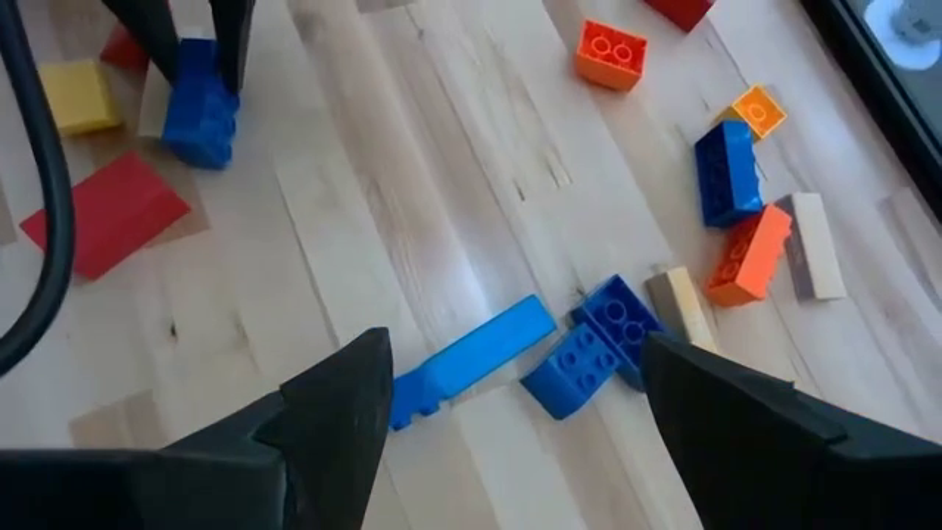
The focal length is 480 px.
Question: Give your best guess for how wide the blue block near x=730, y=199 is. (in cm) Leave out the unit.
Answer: 3.6

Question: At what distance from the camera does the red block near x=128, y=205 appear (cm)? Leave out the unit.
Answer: 24.0

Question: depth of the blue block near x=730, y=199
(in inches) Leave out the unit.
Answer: 12.1

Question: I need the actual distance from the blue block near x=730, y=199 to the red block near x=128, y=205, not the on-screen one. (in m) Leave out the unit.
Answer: 0.347

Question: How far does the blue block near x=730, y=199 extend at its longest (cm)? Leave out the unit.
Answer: 6.8

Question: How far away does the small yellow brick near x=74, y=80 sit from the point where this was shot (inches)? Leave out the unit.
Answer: 10.2

